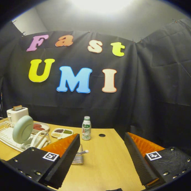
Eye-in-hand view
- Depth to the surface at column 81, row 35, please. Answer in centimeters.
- approx. 90.8 centimeters
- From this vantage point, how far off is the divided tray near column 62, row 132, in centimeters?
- approx. 57.9 centimeters
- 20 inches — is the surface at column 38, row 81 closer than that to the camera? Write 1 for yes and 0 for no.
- 0
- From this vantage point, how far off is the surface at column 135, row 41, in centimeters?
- approx. 102.4 centimeters
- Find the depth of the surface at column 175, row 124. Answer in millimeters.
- approx. 429 millimeters
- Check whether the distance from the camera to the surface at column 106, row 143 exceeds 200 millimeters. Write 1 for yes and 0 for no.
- 1
